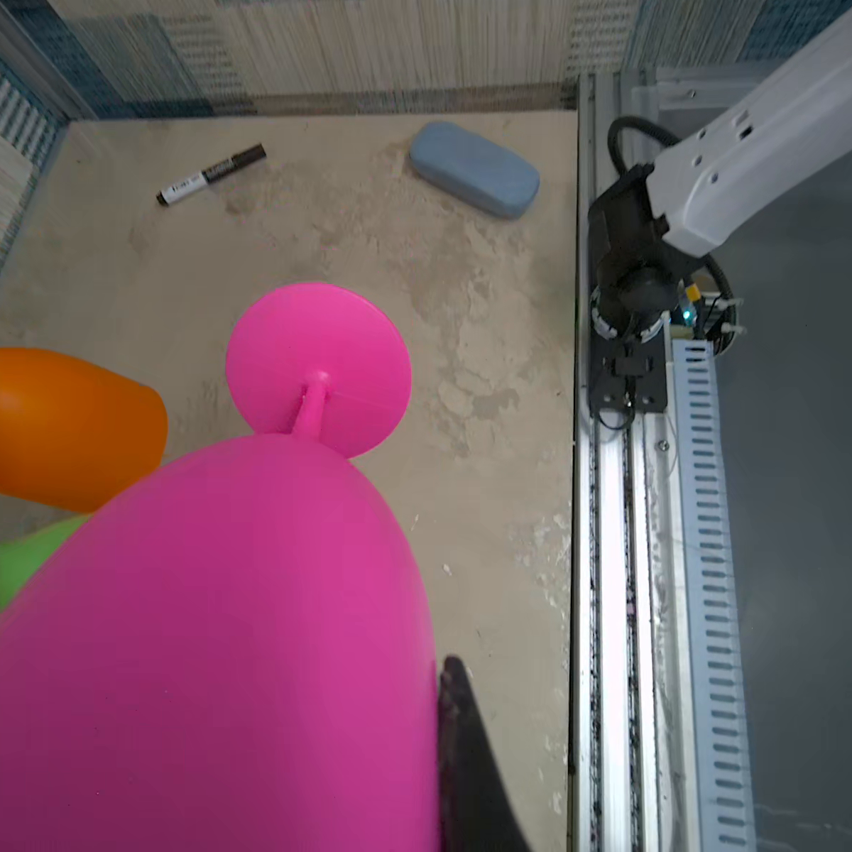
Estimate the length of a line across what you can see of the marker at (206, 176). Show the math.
Real size ~ 14.5 cm
Edge pixels: (158, 201), (263, 149)
Size in the image = sqrt((263 - 158)**2 + (201 - 149)**2) = 117 px
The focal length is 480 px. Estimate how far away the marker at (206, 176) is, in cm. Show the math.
Depth = focal length * real size / size in the image = 480 * 14.5 / 117 = 59.5 cm
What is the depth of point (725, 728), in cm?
37.6
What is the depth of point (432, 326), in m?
0.517
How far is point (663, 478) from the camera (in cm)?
43.9
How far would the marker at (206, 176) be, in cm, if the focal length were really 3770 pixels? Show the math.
Depth = focal length * real size / size in the image = 3770 * 14.5 / 117 = 467.2 cm
